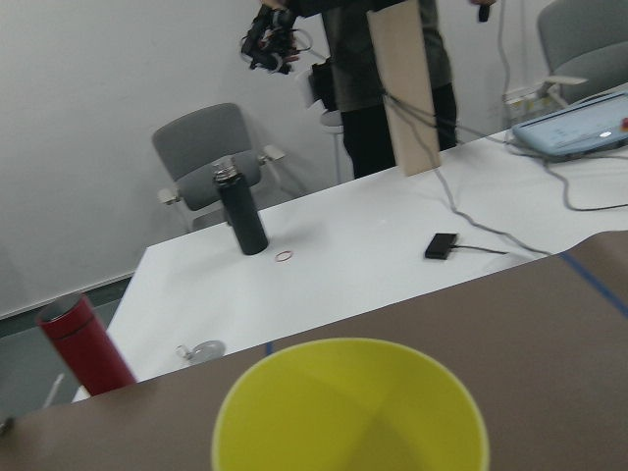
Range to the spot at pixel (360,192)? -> 1.088 meters
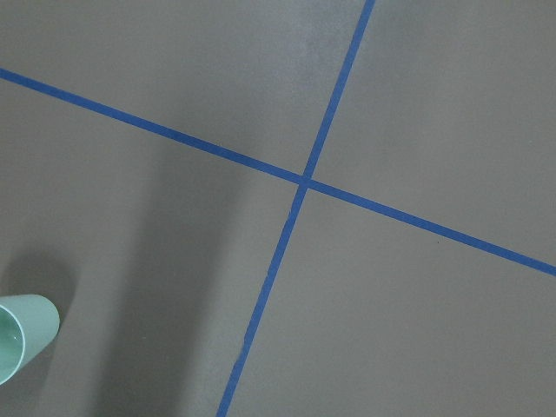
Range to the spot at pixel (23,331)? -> 0.343 meters
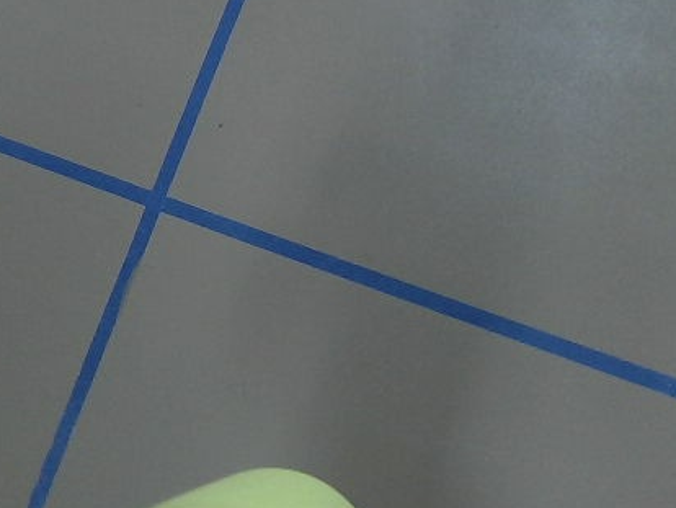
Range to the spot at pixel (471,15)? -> 0.447 meters
